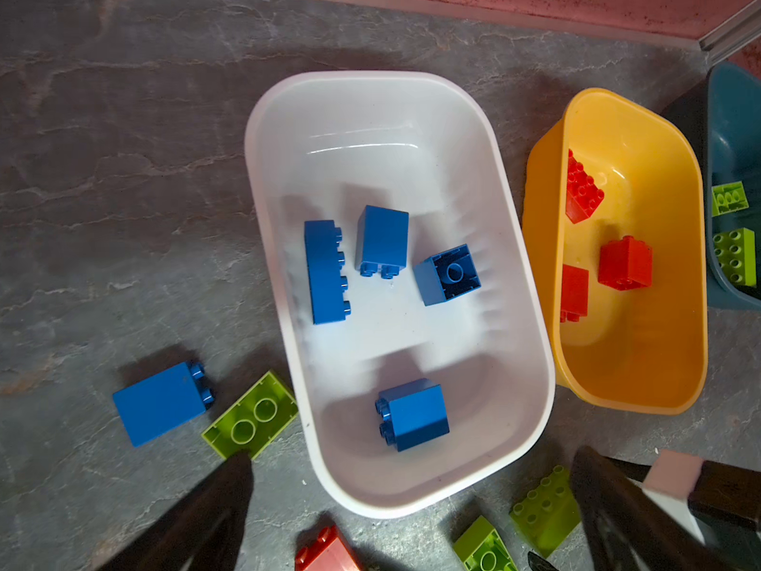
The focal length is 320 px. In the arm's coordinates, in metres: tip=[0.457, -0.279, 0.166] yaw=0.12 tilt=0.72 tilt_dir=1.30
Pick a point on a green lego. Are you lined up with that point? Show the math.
Green lego: pixel (254, 420)
Where the gripper would land if lowered straight down: (342, 396)
Gap right in the picture: about -0.056 m
Gap up in the picture: about -0.009 m
Picture right, in the arm's axes = (cos(yaw), sin(yaw)) = (cos(0.12), sin(0.12)) = (0.993, 0.120)
Picture up, in the arm's axes = (-sin(yaw), cos(yaw)) = (-0.120, 0.993)
Move = gap right * picture right + gap up * picture up = -0.056 * (0.993, 0.120) + (-0.009) * (-0.120, 0.993) = (-0.055, -0.016) m
Target = tip + move = (0.457, -0.279) + (-0.055, -0.016) = (0.402, -0.295) m
Distance to move = sqrt((-0.055)^2 + (-0.016)^2) = 0.057 m
Lined up (within 0.02 m)? 0.057 >= 0.02, so no
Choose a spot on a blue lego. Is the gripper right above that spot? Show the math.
Blue lego: pixel (168, 398)
Where the gripper would land if lowered straight down: (342, 396)
Gap right in the picture: about -0.103 m
Gap up in the picture: about 0.005 m
Picture right, in the arm's axes = (cos(yaw), sin(yaw)) = (cos(0.12), sin(0.12)) = (0.993, 0.120)
Picture up, in the arm's axes = (-sin(yaw), cos(yaw)) = (-0.120, 0.993)
Move = gap right * picture right + gap up * picture up = -0.103 * (0.993, 0.120) + 0.005 * (-0.120, 0.993) = (-0.103, -0.007) m
Target = tip + move = (0.457, -0.279) + (-0.103, -0.007) = (0.354, -0.286) m
Distance to move = sqrt((-0.103)^2 + (-0.007)^2) = 0.103 m
Lined up (within 0.02 m)? 0.103 >= 0.02, so no
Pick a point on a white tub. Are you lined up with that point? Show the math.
White tub: pixel (353, 139)
Where the gripper would land if lowered straight down: (342, 396)
Gap right in the picture: about 0.000 m
Gap up in the picture: about 0.182 m
Picture right, in the arm's axes = (cos(yaw), sin(yaw)) = (cos(0.12), sin(0.12)) = (0.993, 0.120)
Picture up, in the arm's axes = (-sin(yaw), cos(yaw)) = (-0.120, 0.993)
Move = gap right * picture right + gap up * picture up = 0.000 * (0.993, 0.120) + 0.182 * (-0.120, 0.993) = (-0.022, 0.181) m
Target = tip + move = (0.457, -0.279) + (-0.022, 0.181) = (0.435, -0.098) m
Distance to move = sqrt((-0.022)^2 + 0.181^2) = 0.182 m
Lined up (within 0.02 m)? 0.182 >= 0.02, so no
